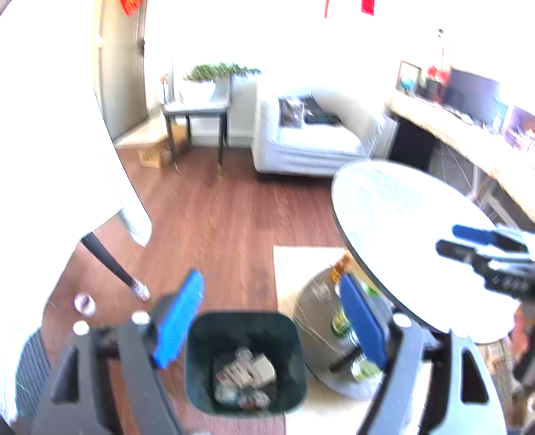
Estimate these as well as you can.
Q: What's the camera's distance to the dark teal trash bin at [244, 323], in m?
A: The depth is 0.464 meters.
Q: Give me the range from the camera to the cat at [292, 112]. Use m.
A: The camera is 1.012 meters from the cat at [292, 112].
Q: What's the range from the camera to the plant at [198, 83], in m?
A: Roughly 1.096 meters.
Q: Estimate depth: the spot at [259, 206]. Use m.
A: It's 1.165 meters away.
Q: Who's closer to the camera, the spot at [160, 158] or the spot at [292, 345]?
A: The spot at [292, 345] is nearer the lens.
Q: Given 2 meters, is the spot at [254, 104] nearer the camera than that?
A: yes
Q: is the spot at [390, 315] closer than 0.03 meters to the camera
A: no
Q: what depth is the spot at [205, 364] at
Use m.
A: Estimated at 0.497 meters.
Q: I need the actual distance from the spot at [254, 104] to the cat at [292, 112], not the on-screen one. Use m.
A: 0.647 meters
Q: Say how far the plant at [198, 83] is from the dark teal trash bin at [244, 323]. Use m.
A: They're about 1.258 meters apart.
